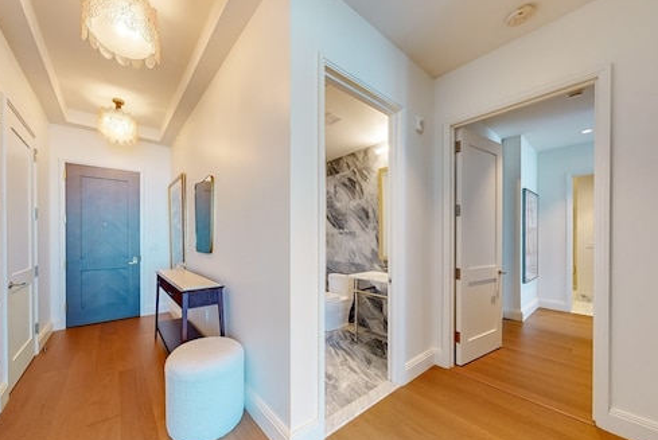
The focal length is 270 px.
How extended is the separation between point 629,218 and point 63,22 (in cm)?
400

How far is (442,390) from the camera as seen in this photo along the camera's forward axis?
208 centimetres

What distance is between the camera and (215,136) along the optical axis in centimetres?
239

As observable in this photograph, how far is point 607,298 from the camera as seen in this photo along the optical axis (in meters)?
1.77

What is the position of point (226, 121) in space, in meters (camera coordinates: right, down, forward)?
(-0.85, -0.78, 2.20)

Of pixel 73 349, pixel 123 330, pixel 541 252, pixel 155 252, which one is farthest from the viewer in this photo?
pixel 541 252

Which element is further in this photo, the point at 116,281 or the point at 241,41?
the point at 116,281

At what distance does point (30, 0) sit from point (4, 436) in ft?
9.05

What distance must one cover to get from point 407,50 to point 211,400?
9.23ft

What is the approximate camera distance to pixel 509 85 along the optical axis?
228 cm

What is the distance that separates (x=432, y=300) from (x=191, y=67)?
298 cm

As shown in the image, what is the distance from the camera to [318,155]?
1592mm

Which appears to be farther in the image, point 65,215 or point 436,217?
point 65,215

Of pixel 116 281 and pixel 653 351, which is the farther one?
pixel 116 281

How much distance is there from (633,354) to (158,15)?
147 inches

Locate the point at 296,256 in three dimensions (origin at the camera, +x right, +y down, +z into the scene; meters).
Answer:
(-0.19, 0.21, 1.46)

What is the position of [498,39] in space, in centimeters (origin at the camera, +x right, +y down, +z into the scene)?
(122, -131, 226)

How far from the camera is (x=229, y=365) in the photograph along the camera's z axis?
5.05ft

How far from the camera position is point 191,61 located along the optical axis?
2.40 meters

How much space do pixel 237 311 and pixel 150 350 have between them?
150cm

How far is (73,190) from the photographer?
3249 millimetres

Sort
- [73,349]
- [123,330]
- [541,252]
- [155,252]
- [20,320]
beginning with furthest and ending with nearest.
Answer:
1. [541,252]
2. [155,252]
3. [123,330]
4. [73,349]
5. [20,320]

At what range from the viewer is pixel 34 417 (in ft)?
4.88
